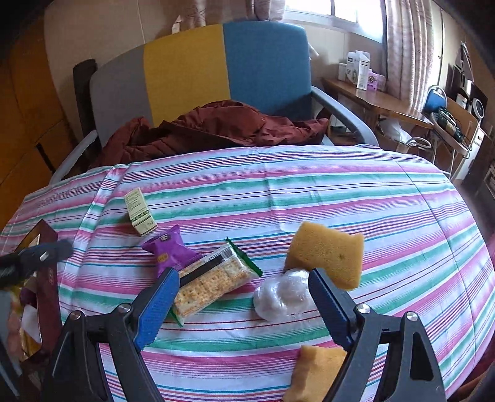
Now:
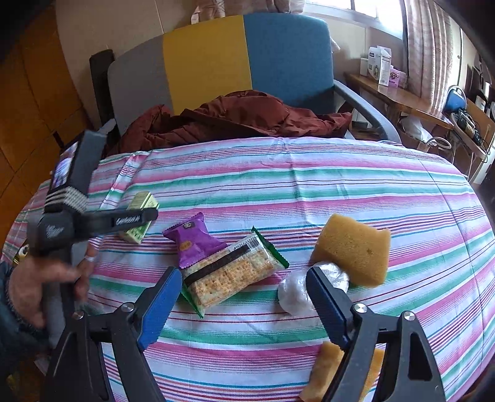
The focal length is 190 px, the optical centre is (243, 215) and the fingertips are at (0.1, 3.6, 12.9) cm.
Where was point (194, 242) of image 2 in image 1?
[170, 255]
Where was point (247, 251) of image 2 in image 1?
[222, 261]
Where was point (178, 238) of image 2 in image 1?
[156, 251]
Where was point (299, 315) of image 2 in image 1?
[276, 321]
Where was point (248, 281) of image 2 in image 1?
[223, 290]
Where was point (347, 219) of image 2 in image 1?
[318, 226]
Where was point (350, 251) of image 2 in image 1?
[322, 257]
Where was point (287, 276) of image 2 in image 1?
[261, 284]
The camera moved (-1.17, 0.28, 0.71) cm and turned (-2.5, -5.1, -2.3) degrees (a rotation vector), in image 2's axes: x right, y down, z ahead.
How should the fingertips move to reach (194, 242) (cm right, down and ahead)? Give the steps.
Same point in image 1: (170, 255)
Lens distortion: small
Without the rotation = (170, 255) rotated by (2.5, 5.1, 2.3) degrees = (188, 243)
Disparity in x = 188 - 194 = -6 px, too small to triangulate
Depth ≈ 20.1 cm
Right of the camera = (x - centre x) · depth / focal length = (194 - 243) · 20.1 / 190 = -5.2 cm
Down from the camera = (y - centre y) · depth / focal length = (242 - 215) · 20.1 / 190 = 2.9 cm
Offset = (right, down, depth) - fingertips = (-5.2, 2.9, 20.1) - (0.1, 3.6, 12.9) = (-5.3, -0.7, 7.2) cm
Between the fingers? no
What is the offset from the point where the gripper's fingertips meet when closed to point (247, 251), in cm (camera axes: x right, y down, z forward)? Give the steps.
Same point in image 1: (222, 261)
Lens distortion: too large to triangulate
Depth ≈ 19.7 cm
Right of the camera = (x - centre x) · depth / focal length = (247 - 243) · 19.7 / 190 = 0.4 cm
Down from the camera = (y - centre y) · depth / focal length = (251 - 215) · 19.7 / 190 = 3.7 cm
Offset = (right, down, depth) - fingertips = (0.4, 3.7, 19.7) - (0.1, 3.6, 12.9) = (0.3, 0.1, 6.8) cm
Between the fingers? no
